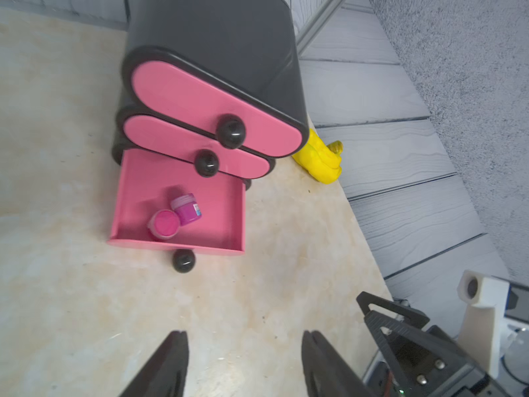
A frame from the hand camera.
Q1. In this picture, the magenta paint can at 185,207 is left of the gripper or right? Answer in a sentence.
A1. To center on the magenta paint can at 185,207, the arm must translate left.

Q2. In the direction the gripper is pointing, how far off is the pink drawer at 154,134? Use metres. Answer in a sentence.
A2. In the pointing direction, the distance still to close between the jaws and the pink drawer at 154,134 is 0.166 m.

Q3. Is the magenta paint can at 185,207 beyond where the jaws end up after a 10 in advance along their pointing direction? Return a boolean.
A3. False

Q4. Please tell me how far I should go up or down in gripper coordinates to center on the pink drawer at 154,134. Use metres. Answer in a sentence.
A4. For the arm to point straight at the pink drawer at 154,134, its up/down shift in gripper coordinates is 0.049 m up.

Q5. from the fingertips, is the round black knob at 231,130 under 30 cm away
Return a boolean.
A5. True

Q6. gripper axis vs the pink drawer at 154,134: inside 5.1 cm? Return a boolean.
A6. False

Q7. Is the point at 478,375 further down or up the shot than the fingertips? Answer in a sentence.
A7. The point at 478,375 is further down in the shot.

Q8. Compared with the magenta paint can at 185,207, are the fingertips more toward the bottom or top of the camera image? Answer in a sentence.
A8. The fingertips are closer to the bottom edge than the magenta paint can at 185,207.

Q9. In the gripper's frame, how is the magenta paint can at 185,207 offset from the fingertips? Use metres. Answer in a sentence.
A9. Measured from the fingertips in the gripper's own frame, the magenta paint can at 185,207 lies 0.066 m left, 0.043 m down and 0.196 m forward.

